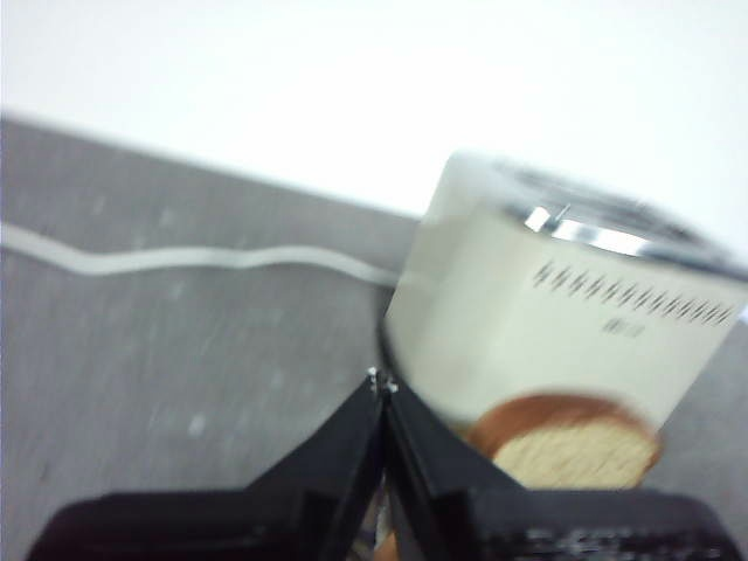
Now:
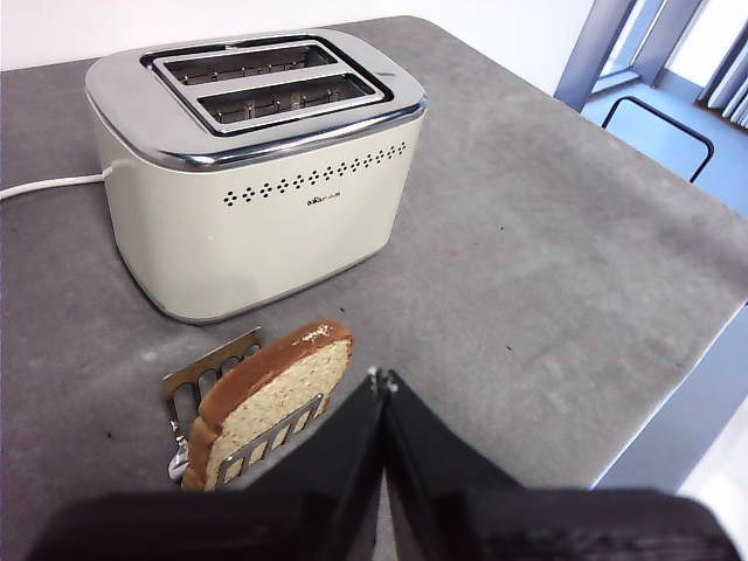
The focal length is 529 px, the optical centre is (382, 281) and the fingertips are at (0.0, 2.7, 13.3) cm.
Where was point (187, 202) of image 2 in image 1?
[497, 264]
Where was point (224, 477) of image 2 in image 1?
out of view
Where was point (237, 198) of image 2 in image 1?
[546, 279]
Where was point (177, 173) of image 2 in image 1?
[504, 232]
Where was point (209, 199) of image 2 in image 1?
[521, 268]
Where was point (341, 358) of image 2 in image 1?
[636, 471]
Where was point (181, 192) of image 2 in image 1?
[498, 251]
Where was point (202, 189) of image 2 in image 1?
[519, 255]
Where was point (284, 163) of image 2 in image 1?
[608, 263]
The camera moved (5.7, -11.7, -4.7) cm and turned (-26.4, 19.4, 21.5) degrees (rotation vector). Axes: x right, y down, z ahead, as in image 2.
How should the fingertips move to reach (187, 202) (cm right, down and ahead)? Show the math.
Match in image 1: (497, 264)
Lens distortion: small
Without the rotation = (497, 264) rotated by (26.4, -19.4, -21.5) degrees = (253, -10)
Shift in y = -10 - 202 = -212 px
Pixels from centre = -10 - 281 = -291 px
Depth = (focal length · move down - pixels from centre · move ahead) / shift = (529 · (-11.7) - (-291) · (-4.7)) / (-212) = (-6189.3 - 1367.7) / (-212) = -7557 / (-212) = 35.6 cm
Right of the camera = (x - centre x) · depth / focal length = (187 - 382) · 35.6 / 529 = -13.1 cm
Down from the camera = (y - centre y) · depth / focal length = (202 - 281) · 35.6 / 529 = -5.3 cm
Offset = (right, down, depth) - fingertips = (-13.1, -5.3, 35.6) - (0.0, 2.7, 13.3) = (-13.1, -8.0, 22.3) cm
Is that point where the fingertips would close? no
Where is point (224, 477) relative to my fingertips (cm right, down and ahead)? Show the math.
Match in image 1: out of view, so can't triangulate
Estimated depth ≈ 35.2 cm
Right of the camera = (x - centre x) · depth / focal length = (224 - 382) · 35.2 / 529 = -10.5 cm
Down from the camera = (y - centre y) · depth / focal length = (477 - 281) · 35.2 / 529 = 13.0 cm
Offset = (right, down, depth) - fingertips = (-10.5, 13.0, 35.2) - (0.0, 2.7, 13.3) = (-10.5, 10.3, 21.9) cm
Is that point where the fingertips would close? no
